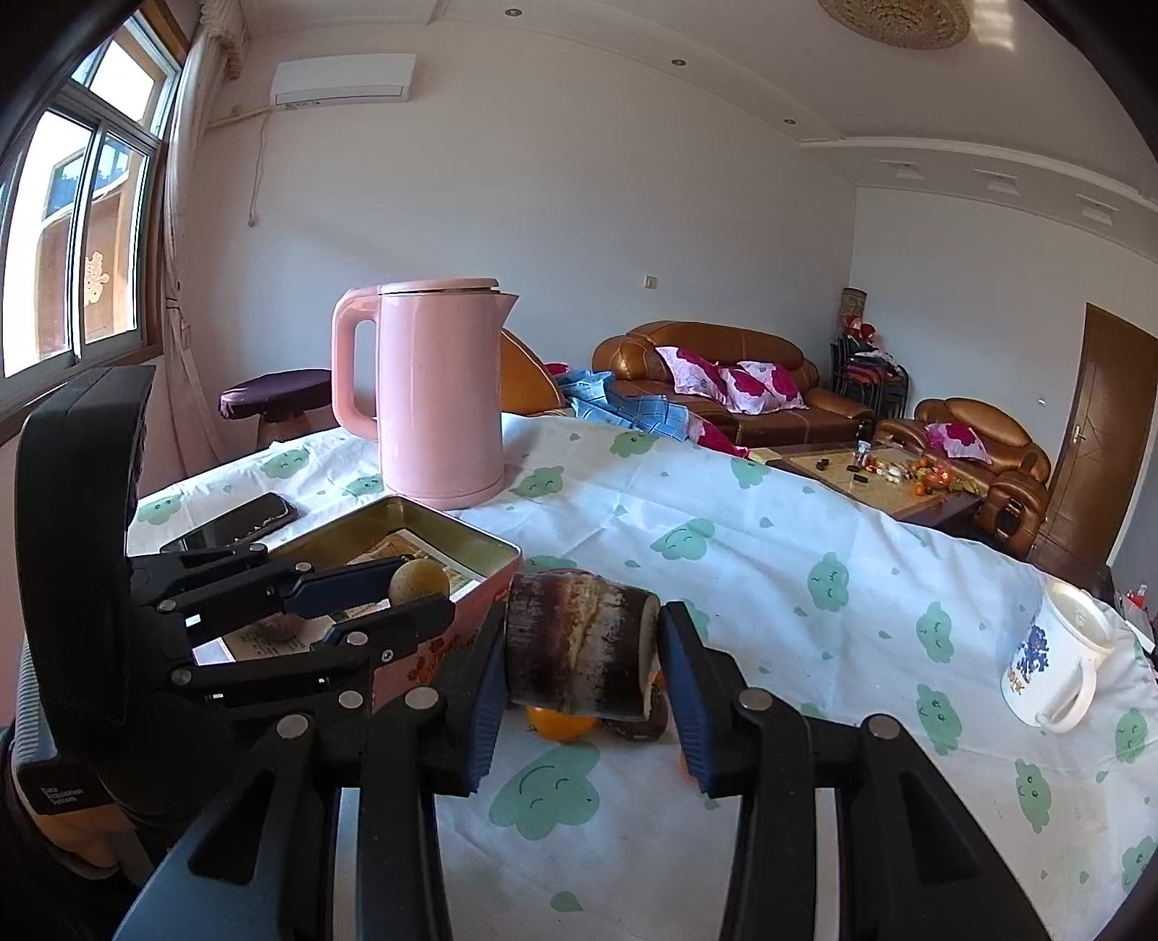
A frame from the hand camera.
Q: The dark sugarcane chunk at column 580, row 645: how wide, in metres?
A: 0.036
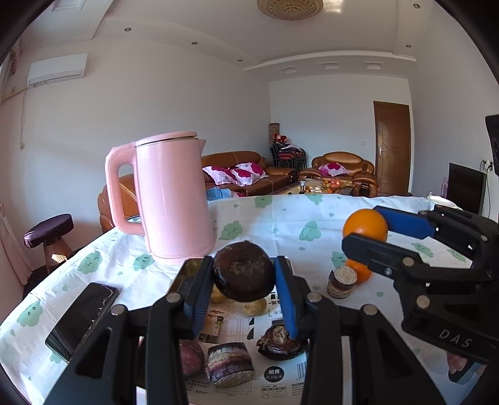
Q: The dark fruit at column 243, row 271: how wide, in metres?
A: 0.036
